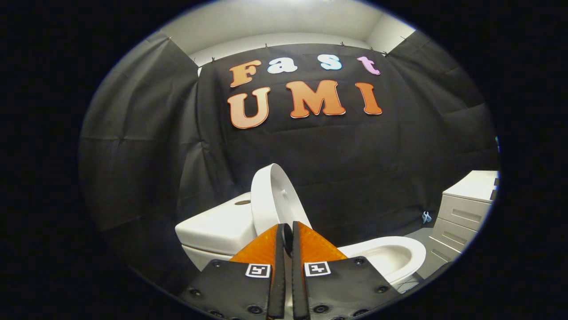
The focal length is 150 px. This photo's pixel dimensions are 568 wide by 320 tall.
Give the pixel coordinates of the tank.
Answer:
[217,228]

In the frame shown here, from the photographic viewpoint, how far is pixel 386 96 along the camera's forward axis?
2.998 feet

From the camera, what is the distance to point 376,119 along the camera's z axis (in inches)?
36.73

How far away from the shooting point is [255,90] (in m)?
0.998

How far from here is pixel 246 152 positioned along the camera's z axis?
1.037 metres

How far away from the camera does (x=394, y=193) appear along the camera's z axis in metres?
0.931

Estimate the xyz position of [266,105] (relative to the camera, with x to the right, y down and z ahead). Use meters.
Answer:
(-0.164, -0.516, 0.994)

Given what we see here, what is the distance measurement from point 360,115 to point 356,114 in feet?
0.137

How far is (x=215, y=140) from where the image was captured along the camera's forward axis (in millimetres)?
1085

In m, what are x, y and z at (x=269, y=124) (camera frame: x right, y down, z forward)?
(-0.142, -0.343, 1.000)

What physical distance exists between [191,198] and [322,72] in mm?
1573

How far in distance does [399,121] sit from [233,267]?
137.8 cm

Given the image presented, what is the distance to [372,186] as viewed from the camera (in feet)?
3.116

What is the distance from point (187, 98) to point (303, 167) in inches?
48.37

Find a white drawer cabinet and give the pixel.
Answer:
[466, 213]

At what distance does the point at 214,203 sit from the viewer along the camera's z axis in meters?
1.071
